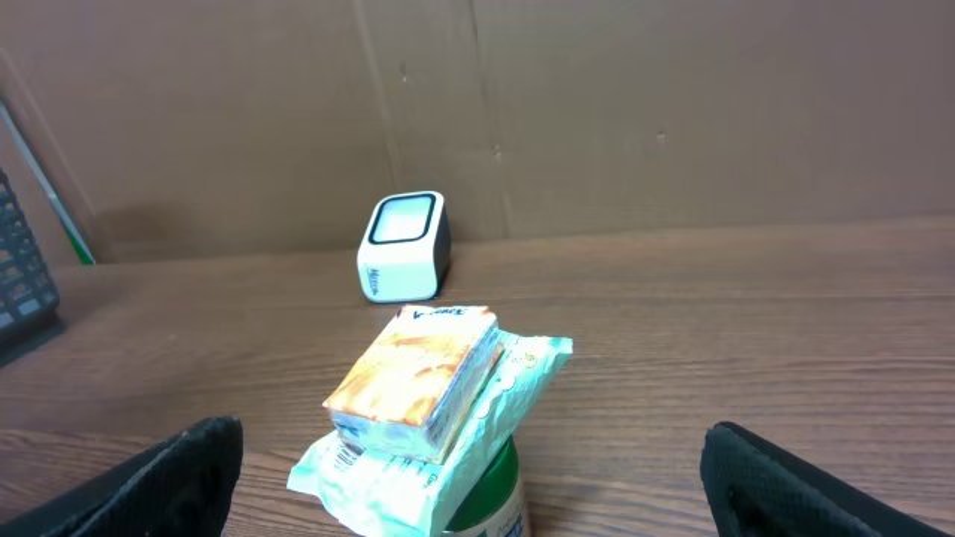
In the left-right direction, how far is the packet at x=403, y=397 from the fingers? Use a full sentence.
Answer: Measured sideways from the fingers, the position of the packet at x=403, y=397 is 28 millimeters to the left.
In the left-right direction, how far is the green-lidded jar at x=493, y=512 from the fingers? Use a full sentence.
Answer: Measured sideways from the fingers, the position of the green-lidded jar at x=493, y=512 is 8 millimeters to the right.
How far should the end effector advance along its axis to be level with the green-lidded jar at x=493, y=512? Use a full sentence.
Answer: The forward distance from the fingertips along the tool axis to the green-lidded jar at x=493, y=512 is 78 millimeters.
